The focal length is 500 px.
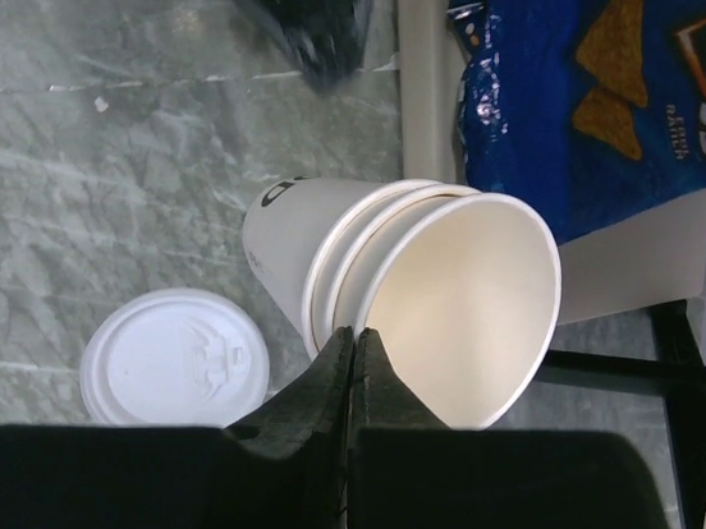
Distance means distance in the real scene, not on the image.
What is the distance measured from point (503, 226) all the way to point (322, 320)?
0.228 feet

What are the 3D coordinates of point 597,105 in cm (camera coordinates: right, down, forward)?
(14.0, -9.1, 28.3)

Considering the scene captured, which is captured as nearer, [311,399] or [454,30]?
[311,399]

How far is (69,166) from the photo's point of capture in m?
0.25

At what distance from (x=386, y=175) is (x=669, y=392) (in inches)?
8.16

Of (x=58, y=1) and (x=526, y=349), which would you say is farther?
(x=58, y=1)

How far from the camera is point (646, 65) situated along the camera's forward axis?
0.974 feet

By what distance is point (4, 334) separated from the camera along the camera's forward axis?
10.17 inches

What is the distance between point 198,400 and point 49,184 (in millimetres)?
135

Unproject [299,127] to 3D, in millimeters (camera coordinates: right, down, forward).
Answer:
(-30, -77, 287)

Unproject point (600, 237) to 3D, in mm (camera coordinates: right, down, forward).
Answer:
(172, -19, 342)

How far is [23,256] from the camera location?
25.4 centimetres

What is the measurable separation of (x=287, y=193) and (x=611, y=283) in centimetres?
25.4

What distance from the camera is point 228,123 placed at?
273 millimetres

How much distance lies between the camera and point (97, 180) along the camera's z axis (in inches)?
10.17

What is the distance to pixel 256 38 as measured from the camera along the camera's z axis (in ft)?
0.88

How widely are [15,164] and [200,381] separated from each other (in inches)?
5.54

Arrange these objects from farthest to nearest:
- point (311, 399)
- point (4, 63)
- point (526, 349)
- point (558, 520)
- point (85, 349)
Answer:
1. point (85, 349)
2. point (4, 63)
3. point (526, 349)
4. point (311, 399)
5. point (558, 520)

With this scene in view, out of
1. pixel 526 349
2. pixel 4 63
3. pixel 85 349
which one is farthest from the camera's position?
pixel 85 349

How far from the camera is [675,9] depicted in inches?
11.38

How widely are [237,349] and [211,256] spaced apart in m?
0.05

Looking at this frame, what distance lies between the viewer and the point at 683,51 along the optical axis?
303 mm
